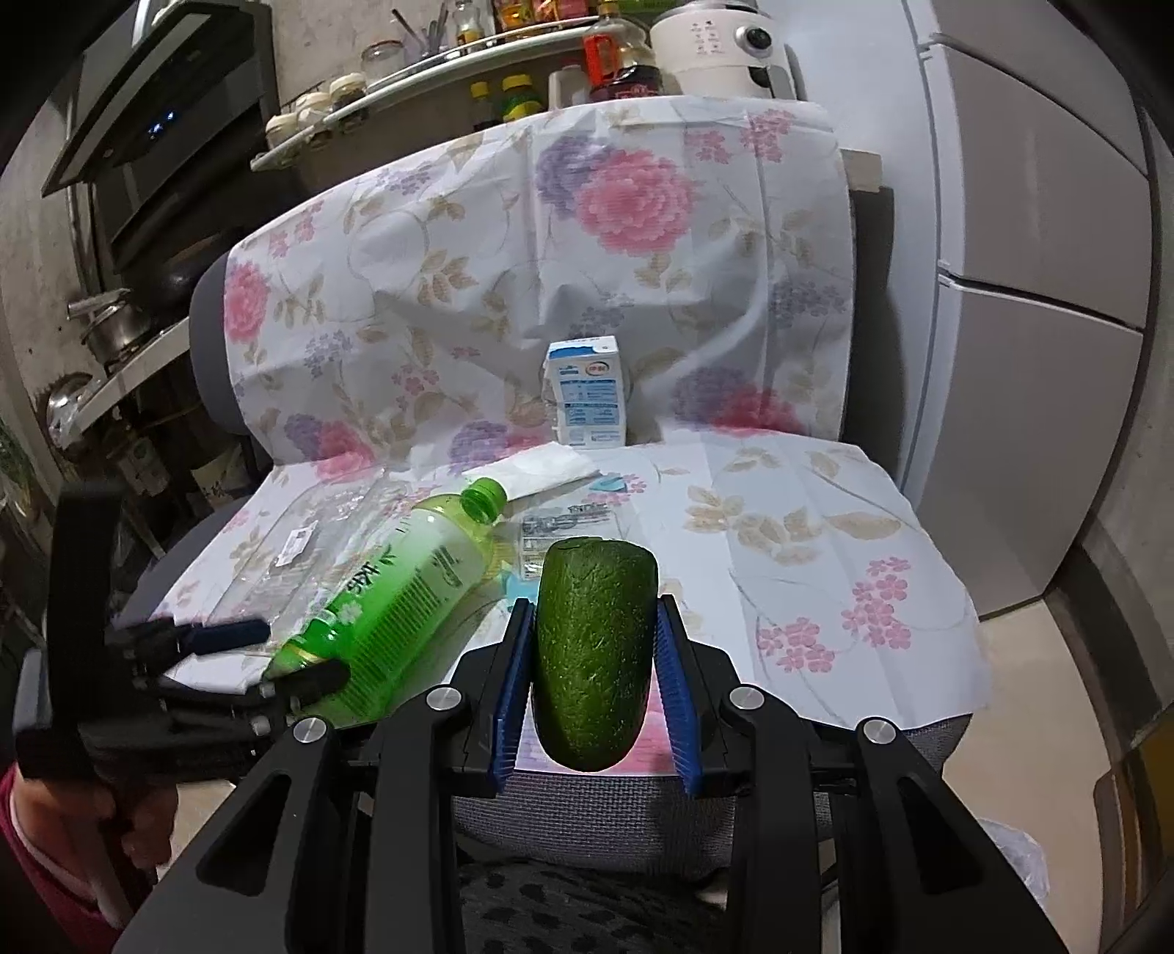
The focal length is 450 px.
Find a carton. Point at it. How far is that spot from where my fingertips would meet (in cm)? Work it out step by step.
Where the fingertips would meet: pixel (595, 624), depth: about 12.9 cm
Carton: pixel (588, 392), depth: about 41.9 cm
Ahead = object depth - fingertip depth = 41.9 - 12.9 = 29.0 cm
Right of the fingertips: about -0.4 cm
Down from the fingertips: about -13.8 cm
Total distance = sqrt(ahead^2 + right^2 + down^2) = sqrt(29.0^2 + (-0.4)^2 + (-13.8)^2) = 32.1 cm
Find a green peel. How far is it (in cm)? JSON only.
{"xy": [593, 646], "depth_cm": 10.2}
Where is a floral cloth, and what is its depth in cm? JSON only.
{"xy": [799, 529], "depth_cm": 29.5}
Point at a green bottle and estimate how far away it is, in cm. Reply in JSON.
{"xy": [396, 587], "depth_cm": 22.6}
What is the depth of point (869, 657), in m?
0.20
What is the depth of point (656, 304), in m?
0.39
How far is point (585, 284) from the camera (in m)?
0.39
